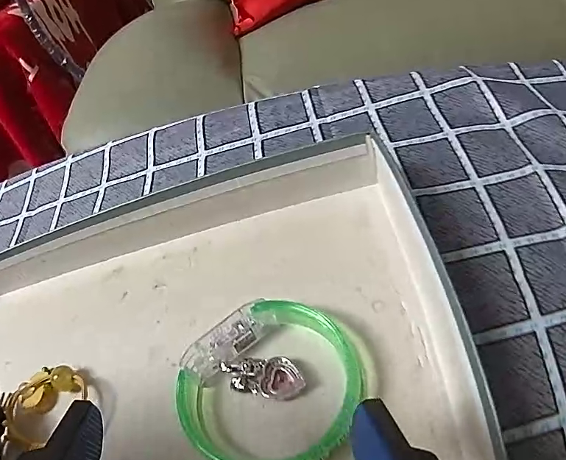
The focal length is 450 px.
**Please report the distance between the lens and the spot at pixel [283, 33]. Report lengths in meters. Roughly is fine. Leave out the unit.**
0.61

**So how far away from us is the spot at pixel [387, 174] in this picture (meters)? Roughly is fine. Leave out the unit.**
0.21

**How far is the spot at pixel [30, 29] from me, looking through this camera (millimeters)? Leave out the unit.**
646

